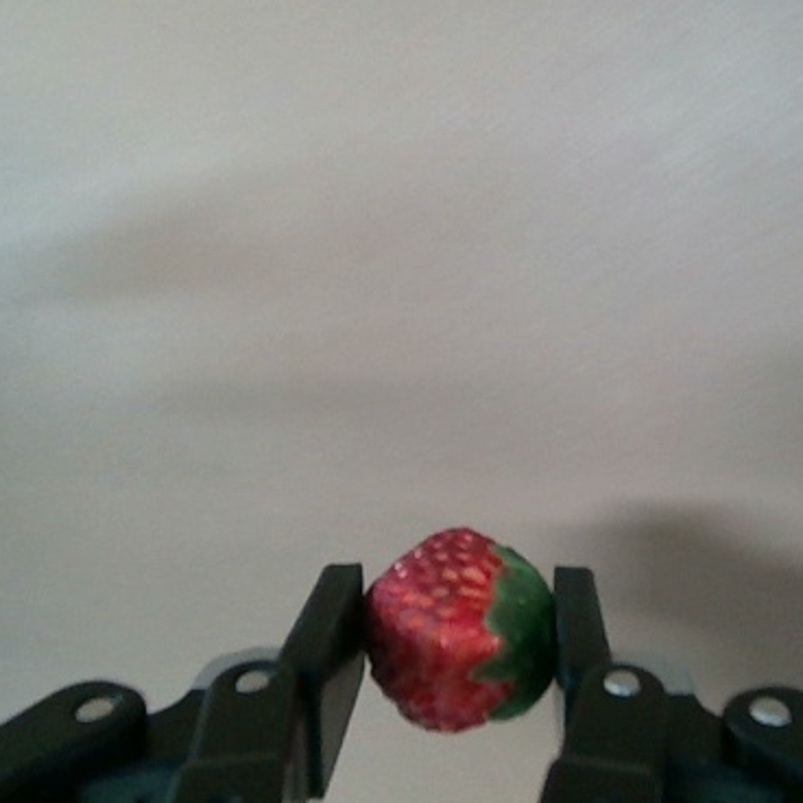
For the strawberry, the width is 31 millimetres.
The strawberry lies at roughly 133 millimetres from the camera.
